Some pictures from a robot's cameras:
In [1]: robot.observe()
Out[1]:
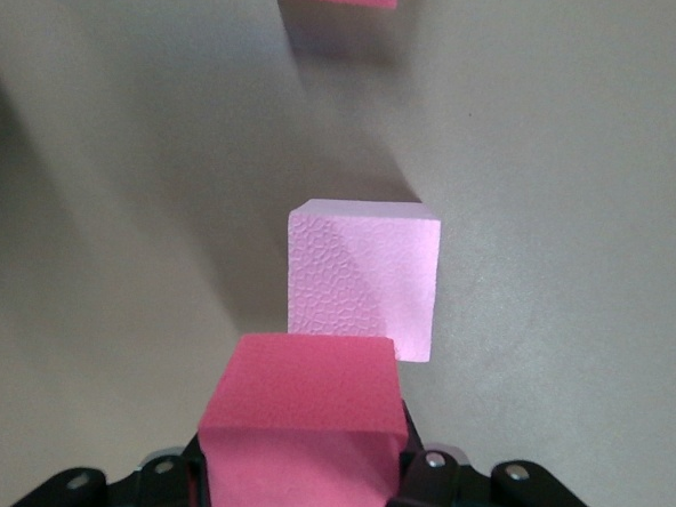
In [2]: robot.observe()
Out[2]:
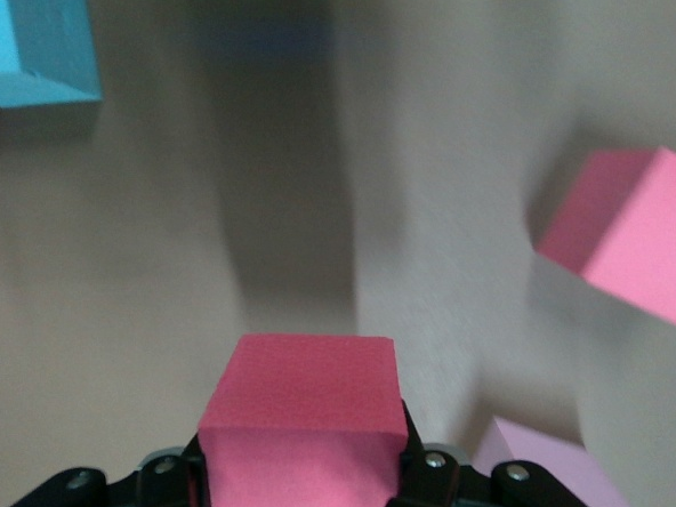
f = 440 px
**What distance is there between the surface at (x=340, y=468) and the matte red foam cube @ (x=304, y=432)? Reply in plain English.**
Roughly 0.015 m.

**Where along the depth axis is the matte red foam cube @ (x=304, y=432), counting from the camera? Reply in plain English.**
The matte red foam cube @ (x=304, y=432) sits about 0.119 m away.

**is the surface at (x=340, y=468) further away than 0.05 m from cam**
Yep.

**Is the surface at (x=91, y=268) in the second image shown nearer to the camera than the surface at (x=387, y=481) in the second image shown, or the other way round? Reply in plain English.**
The surface at (x=387, y=481) in the second image shown sits closer.

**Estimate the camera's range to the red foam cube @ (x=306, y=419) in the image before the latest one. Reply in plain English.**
Roughly 0.123 m.

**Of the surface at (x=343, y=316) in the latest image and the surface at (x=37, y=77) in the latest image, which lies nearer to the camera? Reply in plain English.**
The surface at (x=37, y=77) in the latest image is closest.

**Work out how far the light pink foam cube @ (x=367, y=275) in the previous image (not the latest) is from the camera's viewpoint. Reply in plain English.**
Maybe 0.177 m.

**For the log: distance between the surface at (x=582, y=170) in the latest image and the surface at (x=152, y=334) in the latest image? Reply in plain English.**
About 0.260 m.

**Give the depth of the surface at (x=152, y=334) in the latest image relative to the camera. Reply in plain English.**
That's 0.265 m.

